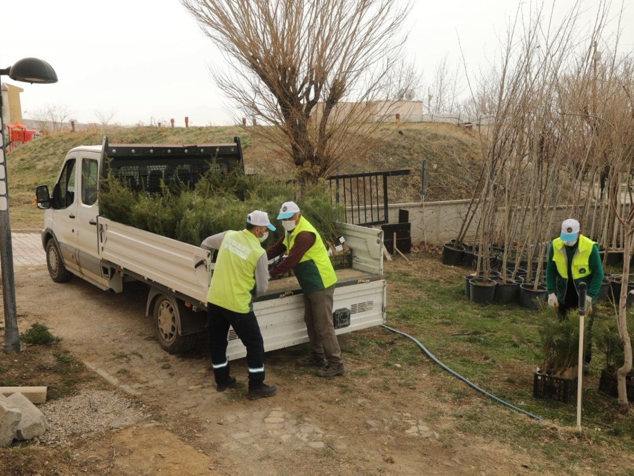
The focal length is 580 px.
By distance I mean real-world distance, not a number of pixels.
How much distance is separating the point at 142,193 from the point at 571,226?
4.85 m

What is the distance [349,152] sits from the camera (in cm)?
1201

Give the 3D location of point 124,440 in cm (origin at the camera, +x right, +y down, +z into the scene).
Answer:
(-145, 152, 441)

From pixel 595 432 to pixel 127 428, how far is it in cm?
378

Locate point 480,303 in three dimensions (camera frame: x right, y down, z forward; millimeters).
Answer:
(2511, 999, 8947)

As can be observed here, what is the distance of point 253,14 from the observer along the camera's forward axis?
1096 cm

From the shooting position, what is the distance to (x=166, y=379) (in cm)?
575

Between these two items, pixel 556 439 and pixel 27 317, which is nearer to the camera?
pixel 556 439

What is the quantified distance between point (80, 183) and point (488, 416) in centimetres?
595

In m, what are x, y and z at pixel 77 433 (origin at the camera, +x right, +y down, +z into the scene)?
(-1.83, 1.49, 4.46)

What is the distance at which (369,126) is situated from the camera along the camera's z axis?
12.4 meters

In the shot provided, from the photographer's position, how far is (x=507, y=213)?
9.31m

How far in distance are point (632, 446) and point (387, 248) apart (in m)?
7.97

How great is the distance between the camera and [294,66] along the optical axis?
36.4 feet

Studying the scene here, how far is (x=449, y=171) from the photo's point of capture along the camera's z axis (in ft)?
68.6

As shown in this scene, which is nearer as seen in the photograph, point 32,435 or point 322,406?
point 32,435

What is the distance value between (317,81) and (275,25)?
1.30 metres

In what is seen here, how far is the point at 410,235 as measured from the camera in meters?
12.6

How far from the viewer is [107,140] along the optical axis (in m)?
7.11

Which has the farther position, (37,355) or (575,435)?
(37,355)

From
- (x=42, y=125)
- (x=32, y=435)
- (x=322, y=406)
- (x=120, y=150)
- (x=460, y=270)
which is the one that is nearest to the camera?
(x=32, y=435)

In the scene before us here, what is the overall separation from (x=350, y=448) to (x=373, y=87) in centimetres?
862

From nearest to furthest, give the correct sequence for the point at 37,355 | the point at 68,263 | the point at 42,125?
the point at 37,355
the point at 68,263
the point at 42,125
